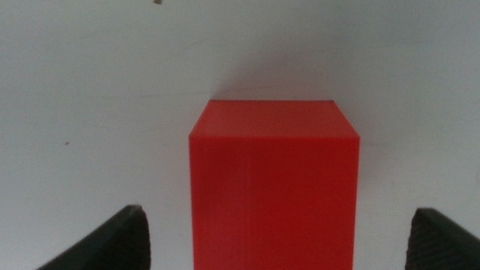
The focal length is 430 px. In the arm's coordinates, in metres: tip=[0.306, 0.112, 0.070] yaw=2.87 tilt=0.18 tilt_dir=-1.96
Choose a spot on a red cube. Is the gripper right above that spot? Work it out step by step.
Red cube: at (275, 148)
Going straight down, the gripper lands at: (274, 230)
Offset right in the picture ≈ 0.000 m
Offset up in the picture ≈ 0.025 m
Picture right, in the arm's axes = (cos(yaw), sin(yaw)) = (cos(2.87), sin(2.87)) = (-0.963, 0.268)
Picture up, in the arm's axes = (-sin(yaw), cos(yaw)) = (-0.268, -0.963)
Move = offset right × picture right + offset up × picture up = 0.000 × (-0.963, 0.268) + 0.025 × (-0.268, -0.963) = (-0.007, -0.024) m
Target = tip + move = (0.306, 0.112) + (-0.007, -0.024) = (0.299, 0.088) m
Length of the move = √((-0.007)² + (-0.024)²) = 0.025 m
Lined up (within 0.02 m)? 0.025 ≥ 0.02, so no
